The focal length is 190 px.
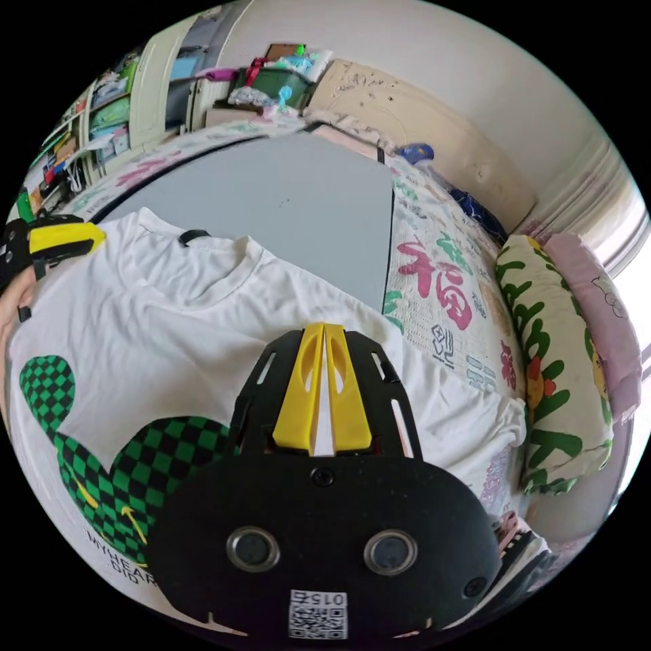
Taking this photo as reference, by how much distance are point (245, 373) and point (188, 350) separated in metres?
0.114

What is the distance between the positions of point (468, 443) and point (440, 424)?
16.4cm

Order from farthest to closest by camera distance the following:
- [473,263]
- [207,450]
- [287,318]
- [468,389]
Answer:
[473,263], [468,389], [287,318], [207,450]

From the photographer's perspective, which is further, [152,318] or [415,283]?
[415,283]

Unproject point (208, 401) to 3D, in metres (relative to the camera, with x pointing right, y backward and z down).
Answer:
(-0.184, -0.266, 0.114)

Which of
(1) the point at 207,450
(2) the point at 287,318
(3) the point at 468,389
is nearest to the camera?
(1) the point at 207,450

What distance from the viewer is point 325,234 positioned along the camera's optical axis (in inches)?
20.74

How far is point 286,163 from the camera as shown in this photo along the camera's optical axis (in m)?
0.701

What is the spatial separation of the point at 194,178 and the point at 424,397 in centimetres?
103.6

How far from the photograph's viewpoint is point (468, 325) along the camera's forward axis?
0.623 meters

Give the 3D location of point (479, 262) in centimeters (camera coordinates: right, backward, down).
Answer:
(111.9, -104.2, -48.1)

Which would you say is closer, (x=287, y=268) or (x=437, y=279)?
(x=287, y=268)

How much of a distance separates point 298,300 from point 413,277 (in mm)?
434

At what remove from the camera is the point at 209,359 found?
0.954 ft

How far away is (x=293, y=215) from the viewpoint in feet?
1.723

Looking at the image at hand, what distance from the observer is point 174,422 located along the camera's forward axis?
0.231m

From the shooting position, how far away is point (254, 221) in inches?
17.85

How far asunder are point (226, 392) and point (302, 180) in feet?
2.694

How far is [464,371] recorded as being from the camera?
51.4 cm

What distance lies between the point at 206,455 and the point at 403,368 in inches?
17.31

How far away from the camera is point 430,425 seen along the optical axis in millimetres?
400

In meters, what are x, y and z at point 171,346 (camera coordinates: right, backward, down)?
(-0.268, -0.278, 0.028)

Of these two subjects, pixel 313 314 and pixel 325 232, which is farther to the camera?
pixel 325 232
